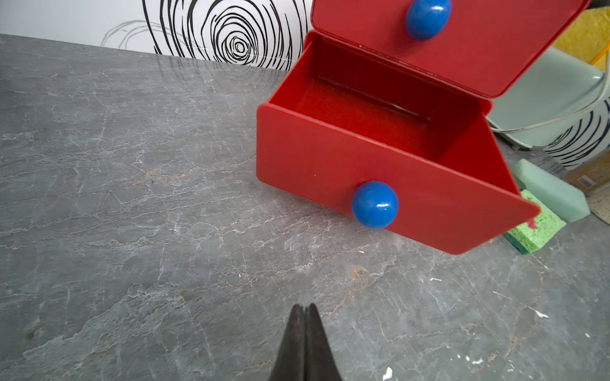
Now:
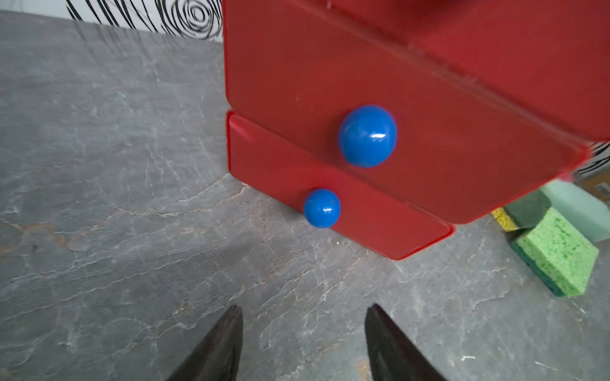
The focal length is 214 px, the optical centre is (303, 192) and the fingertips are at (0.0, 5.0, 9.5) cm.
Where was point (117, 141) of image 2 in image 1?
[192, 128]
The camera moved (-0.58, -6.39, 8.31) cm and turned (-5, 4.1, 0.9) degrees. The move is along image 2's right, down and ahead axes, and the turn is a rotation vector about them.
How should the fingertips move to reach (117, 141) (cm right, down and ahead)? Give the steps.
Same point in image 1: (192, 128)
Lens distortion: small
With the camera's turn undone = (192, 128) rotated by (5, -4.1, -0.9) degrees = (167, 106)
Shift in x = 167 - 117 = 50 px
Pixels from centre = 167 - 303 = -136 px
Depth = (focal length · move right - pixels from centre · move ahead) / shift = (214 · (-0.58) - (-136) · 8.31) / 50 = (-124.12 - (-1130.16)) / 50 = 1006.04 / 50 = 20.1 cm
Right of the camera ≈ -17.5 cm
Down from the camera ≈ -4.5 cm
From the fingertips = (right, down, depth) - fingertips = (-17.5, -4.5, 20.1) - (0.0, 5.0, 9.5) = (-17.5, -9.5, 10.6) cm
Between the fingers? no
